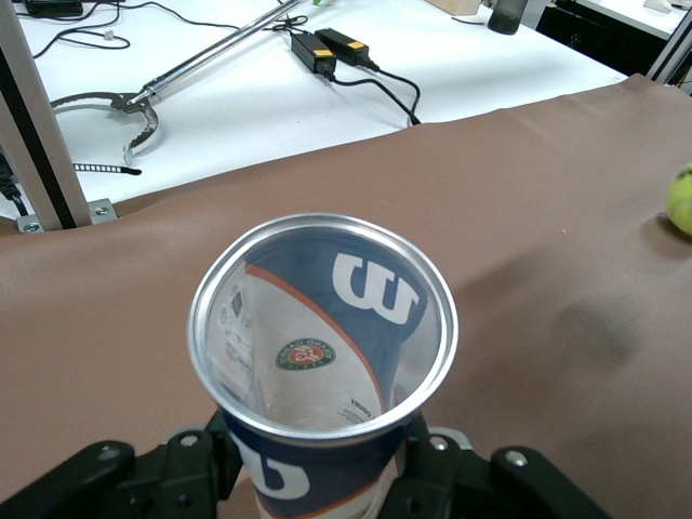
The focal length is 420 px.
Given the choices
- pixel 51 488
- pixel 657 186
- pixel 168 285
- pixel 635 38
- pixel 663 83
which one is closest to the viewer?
pixel 51 488

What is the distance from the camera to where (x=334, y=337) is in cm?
16.3

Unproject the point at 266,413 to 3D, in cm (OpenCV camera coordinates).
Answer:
(-3.4, 6.1, 17.0)

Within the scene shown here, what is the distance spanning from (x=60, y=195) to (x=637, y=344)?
1.823 ft

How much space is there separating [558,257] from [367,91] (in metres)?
0.421

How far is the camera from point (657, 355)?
40.5 centimetres

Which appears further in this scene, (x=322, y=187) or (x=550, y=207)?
(x=550, y=207)

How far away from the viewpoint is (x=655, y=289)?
0.472 metres

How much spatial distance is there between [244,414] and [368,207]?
1.309 feet

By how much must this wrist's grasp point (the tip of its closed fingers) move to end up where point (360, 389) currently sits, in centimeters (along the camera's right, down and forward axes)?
(1.5, -1.1, 0.5)

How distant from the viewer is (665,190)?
2.062 ft

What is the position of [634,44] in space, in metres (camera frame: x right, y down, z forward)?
(1.001, -0.771, 1.462)

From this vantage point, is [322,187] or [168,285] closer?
[168,285]

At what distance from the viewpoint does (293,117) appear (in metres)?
0.616

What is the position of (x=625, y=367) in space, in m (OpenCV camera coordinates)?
(0.259, 0.097, 0.389)

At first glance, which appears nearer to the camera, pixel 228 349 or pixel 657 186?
pixel 228 349

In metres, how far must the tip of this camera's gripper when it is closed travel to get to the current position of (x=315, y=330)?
0.037

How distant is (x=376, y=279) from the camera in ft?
0.475

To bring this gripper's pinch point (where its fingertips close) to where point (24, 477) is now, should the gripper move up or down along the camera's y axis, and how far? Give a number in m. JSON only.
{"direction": "down", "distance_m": 0.068}

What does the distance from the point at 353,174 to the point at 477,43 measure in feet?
2.200

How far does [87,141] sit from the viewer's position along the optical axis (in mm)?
497

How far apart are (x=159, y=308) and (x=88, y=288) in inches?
2.48

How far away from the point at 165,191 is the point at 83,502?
40.2cm

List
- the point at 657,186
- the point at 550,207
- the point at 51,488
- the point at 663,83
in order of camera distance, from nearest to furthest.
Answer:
the point at 51,488 < the point at 550,207 < the point at 657,186 < the point at 663,83

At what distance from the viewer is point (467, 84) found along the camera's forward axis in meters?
0.795

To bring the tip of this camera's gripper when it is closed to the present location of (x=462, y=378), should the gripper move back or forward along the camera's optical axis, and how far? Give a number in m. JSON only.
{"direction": "forward", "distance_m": 0.189}

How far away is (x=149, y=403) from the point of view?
296 millimetres
